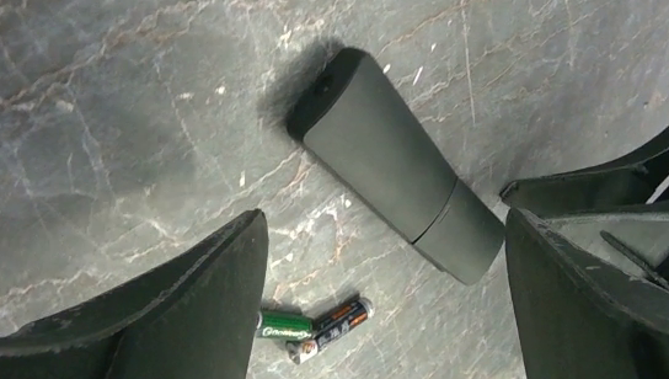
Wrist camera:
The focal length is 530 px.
Checking pixel (517, 241) against pixel (210, 222), the one with less depth is pixel (517, 241).
Measured from the camera, pixel (164, 49) is 14.1 cm away.
In camera coordinates, pixel (55, 240) has a depth of 14.6 cm.
Between pixel (230, 55) and pixel (12, 6), the one that comes first in depth is pixel (12, 6).
Pixel (19, 132) is at a depth of 12.9 cm.
